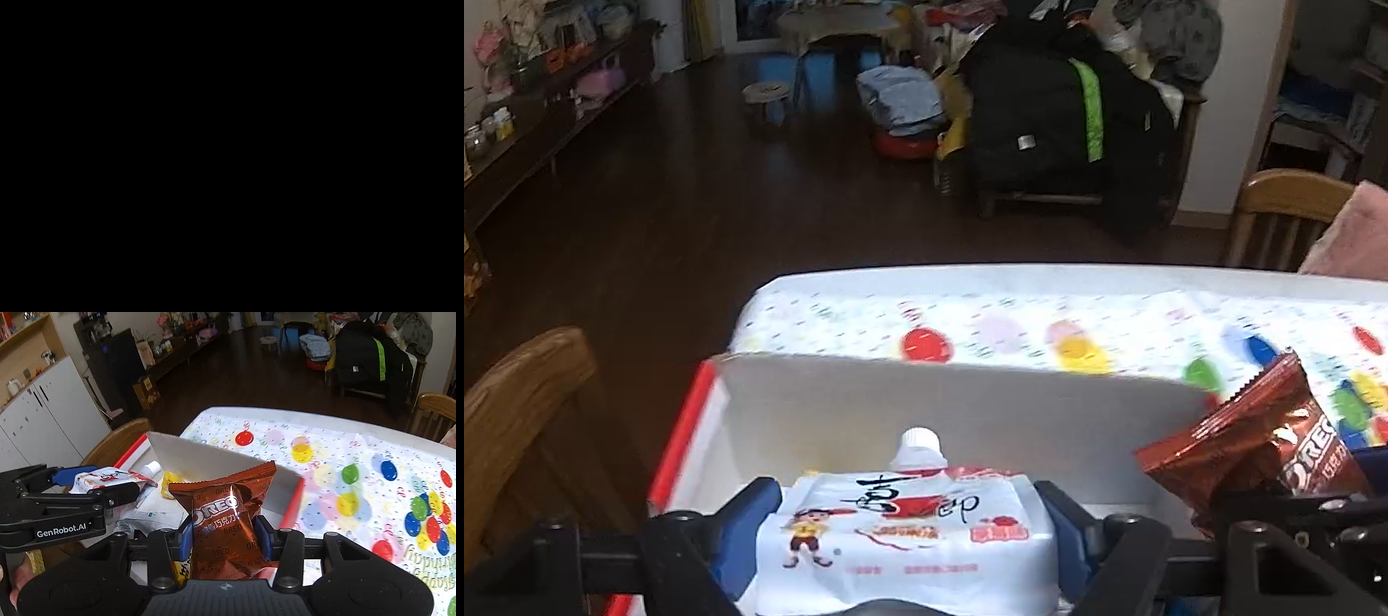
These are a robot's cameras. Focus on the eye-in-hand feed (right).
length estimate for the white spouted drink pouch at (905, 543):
7 cm
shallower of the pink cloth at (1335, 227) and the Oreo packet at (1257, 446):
The Oreo packet
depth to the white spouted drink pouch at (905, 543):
12 cm
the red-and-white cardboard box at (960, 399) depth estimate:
30 cm
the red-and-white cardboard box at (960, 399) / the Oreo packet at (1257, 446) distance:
17 cm
